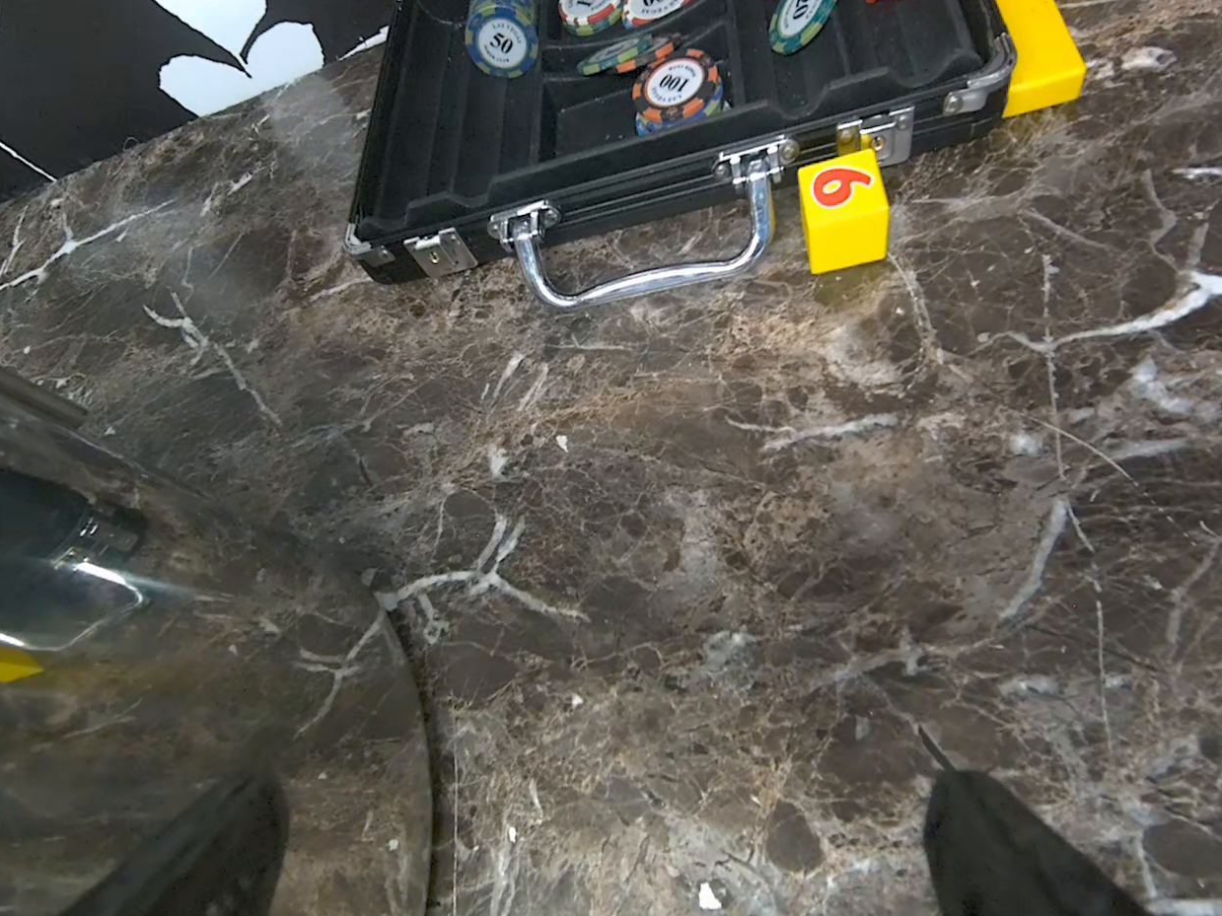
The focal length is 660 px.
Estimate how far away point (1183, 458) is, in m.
0.200
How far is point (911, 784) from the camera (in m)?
0.190
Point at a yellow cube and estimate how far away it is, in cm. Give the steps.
Location: (845, 198)
Edges: (803, 219), (887, 200)
Span in pixels = sqrt((887 - 803)^2 + (219 - 200)^2) = 86 px
Actual span: about 2.9 cm
Depth = focal length * actual span / span in pixels = 660 * 2.9 / 86 = 22.3 cm
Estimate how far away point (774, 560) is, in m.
0.228
